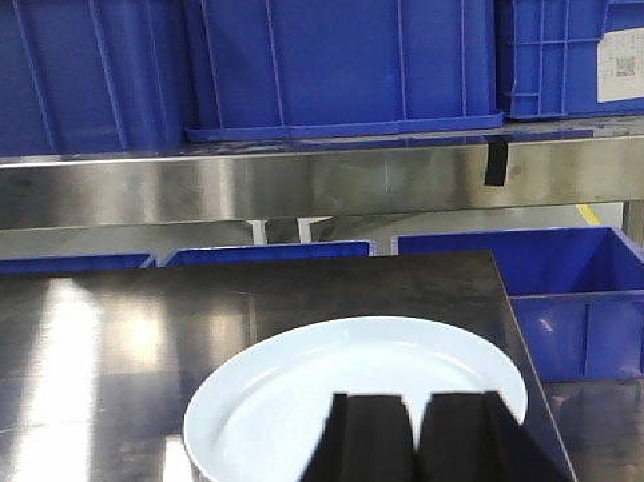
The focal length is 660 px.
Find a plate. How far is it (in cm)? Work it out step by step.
Location: (257, 414)
Endpoints: (192, 459), (487, 343)
Apparent size = √((487 − 192)² + (459 − 343)²) = 317 px
Real size ≈ 18.5 cm
Depth = focal length × real size / apparent size = 660 × 18.5 / 317 = 38.5 cm
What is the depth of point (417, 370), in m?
0.429
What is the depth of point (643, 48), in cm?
74.9
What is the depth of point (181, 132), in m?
0.716
